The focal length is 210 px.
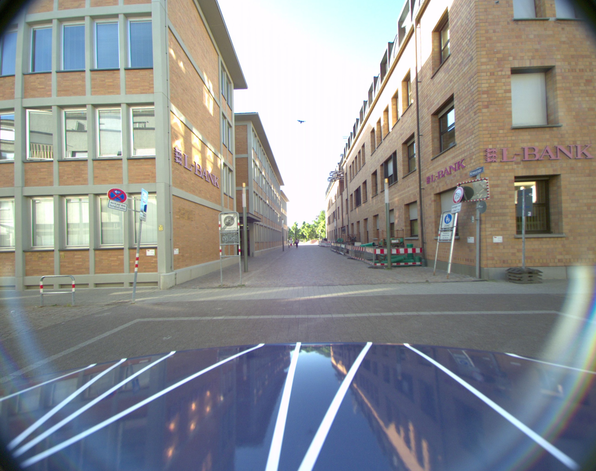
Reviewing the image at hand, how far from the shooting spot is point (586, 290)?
20.6 ft

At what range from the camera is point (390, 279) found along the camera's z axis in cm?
858

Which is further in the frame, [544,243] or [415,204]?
[415,204]

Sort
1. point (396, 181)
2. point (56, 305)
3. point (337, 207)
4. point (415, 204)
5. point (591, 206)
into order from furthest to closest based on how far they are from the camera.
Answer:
1. point (337, 207)
2. point (396, 181)
3. point (415, 204)
4. point (591, 206)
5. point (56, 305)

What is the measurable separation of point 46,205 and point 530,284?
1678cm

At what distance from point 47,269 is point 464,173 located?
15.7 metres

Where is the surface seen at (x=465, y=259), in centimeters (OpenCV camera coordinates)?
(640, 84, 805)

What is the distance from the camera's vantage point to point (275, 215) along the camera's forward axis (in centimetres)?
3517

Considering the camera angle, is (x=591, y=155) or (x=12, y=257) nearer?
(x=591, y=155)

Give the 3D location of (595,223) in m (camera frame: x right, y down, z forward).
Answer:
(9.98, -0.48, 7.05)

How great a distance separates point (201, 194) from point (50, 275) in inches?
238

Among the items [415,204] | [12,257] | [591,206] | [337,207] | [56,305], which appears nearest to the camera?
[56,305]

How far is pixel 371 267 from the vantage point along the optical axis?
12078 mm

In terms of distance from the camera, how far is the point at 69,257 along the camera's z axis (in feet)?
24.4

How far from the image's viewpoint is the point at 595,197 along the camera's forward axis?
704 cm

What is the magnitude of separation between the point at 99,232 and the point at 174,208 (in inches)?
104

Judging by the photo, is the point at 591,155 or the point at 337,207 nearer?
the point at 591,155

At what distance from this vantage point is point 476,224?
7085 mm

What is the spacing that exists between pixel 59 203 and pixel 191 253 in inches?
183

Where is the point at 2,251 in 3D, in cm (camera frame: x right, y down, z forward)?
(-1079, 51, 761)

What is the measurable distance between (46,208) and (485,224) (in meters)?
15.7

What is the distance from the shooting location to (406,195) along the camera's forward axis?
12568 mm

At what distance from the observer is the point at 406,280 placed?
8.23 m
